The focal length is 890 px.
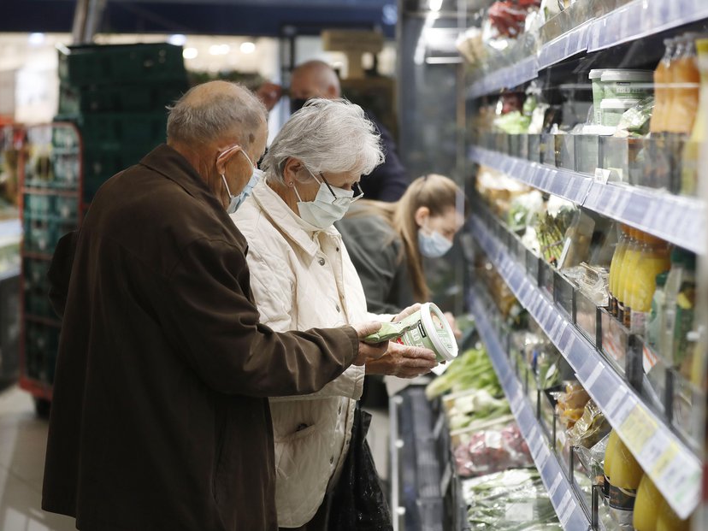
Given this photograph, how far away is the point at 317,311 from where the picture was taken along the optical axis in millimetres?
2270

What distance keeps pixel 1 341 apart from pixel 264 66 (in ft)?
20.9

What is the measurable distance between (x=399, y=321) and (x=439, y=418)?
7.18 feet

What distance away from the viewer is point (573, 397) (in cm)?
251

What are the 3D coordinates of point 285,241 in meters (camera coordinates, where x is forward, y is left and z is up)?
(2.26, 0.17, 0.06)

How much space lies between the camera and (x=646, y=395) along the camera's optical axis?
162cm

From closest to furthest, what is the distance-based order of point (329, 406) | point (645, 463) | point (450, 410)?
point (645, 463)
point (329, 406)
point (450, 410)

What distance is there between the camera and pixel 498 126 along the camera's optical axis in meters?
3.81

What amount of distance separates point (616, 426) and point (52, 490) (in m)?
1.31

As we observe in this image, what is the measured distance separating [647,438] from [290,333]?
2.74 ft

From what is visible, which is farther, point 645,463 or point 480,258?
point 480,258

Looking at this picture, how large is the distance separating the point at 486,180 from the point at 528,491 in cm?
182

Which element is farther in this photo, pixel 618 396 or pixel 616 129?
pixel 616 129

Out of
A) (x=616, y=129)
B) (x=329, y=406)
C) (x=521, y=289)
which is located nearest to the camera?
(x=616, y=129)

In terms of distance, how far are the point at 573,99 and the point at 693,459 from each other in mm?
1776

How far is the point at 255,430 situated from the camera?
200 cm

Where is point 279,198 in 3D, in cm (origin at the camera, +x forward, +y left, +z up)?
(232, 19, 17)

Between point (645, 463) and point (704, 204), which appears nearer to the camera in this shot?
point (704, 204)

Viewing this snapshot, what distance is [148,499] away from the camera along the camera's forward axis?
193 centimetres

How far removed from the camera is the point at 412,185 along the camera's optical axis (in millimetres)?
3709

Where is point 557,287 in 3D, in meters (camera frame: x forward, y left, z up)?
(2.49, -0.57, -0.06)

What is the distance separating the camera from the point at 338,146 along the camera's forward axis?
2263mm

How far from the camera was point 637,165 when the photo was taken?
1.61 m
